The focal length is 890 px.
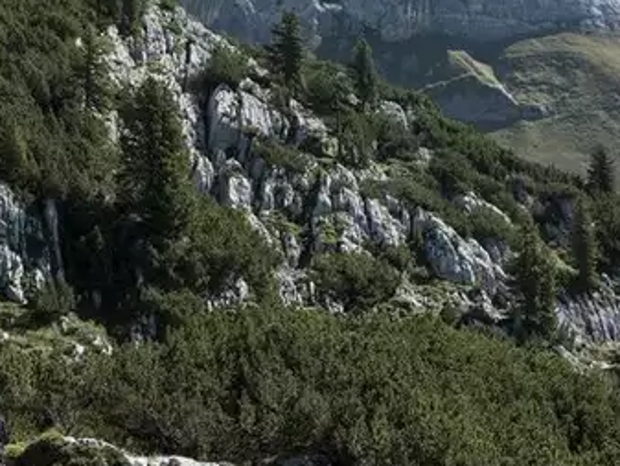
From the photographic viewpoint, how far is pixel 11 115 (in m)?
40.4

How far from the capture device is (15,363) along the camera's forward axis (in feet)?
67.8

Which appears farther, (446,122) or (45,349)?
(446,122)

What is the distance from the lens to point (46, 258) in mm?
38108

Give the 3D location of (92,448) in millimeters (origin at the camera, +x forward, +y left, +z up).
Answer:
(14754, 3677, -3643)

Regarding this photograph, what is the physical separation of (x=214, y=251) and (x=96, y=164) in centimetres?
766

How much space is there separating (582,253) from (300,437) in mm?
40143

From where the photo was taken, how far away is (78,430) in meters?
20.0

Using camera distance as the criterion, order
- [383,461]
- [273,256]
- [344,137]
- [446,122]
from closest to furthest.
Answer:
[383,461] < [273,256] < [344,137] < [446,122]

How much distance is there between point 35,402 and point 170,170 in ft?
71.1

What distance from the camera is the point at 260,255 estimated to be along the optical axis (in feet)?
142

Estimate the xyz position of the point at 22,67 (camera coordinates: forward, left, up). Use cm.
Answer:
(4459, 1476, 852)

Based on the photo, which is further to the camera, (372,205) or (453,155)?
(453,155)

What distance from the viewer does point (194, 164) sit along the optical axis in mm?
48408

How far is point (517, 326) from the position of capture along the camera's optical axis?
49750 mm

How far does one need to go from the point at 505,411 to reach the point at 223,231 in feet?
71.1

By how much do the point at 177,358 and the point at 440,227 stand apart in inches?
1237

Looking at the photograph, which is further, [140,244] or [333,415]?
[140,244]

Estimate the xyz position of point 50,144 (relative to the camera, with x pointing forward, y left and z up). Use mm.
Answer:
(41110, 12271, 4177)

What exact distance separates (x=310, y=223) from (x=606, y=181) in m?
29.9

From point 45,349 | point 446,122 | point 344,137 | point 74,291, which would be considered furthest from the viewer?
point 446,122

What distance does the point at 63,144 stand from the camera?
42423 millimetres

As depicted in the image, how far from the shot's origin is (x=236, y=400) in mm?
22184
